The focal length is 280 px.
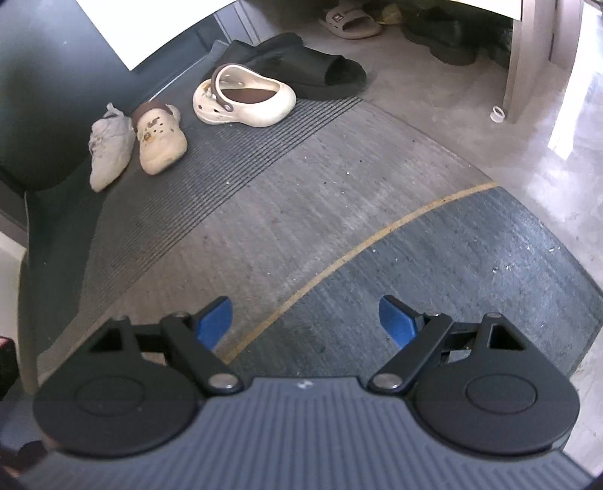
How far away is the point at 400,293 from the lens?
28.4 cm

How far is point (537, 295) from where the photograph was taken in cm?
22.9

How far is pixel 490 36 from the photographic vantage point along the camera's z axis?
0.334 m

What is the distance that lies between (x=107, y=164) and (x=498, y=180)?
765 millimetres

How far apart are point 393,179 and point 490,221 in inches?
5.43

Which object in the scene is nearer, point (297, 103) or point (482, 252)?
point (482, 252)

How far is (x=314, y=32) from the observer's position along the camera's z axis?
659mm

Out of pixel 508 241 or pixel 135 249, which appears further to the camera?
pixel 135 249

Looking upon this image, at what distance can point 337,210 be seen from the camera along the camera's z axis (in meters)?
0.356

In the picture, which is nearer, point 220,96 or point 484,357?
point 484,357

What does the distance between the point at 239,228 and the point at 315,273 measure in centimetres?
13.5

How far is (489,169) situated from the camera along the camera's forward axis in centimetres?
31.8

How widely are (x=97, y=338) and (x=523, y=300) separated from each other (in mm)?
342

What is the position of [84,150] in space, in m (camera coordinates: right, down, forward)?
(-0.753, -0.299, 0.688)

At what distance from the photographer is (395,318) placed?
0.108m

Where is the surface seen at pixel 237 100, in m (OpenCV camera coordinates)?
(-0.129, -0.251, 0.456)

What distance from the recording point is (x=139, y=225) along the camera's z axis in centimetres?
47.4
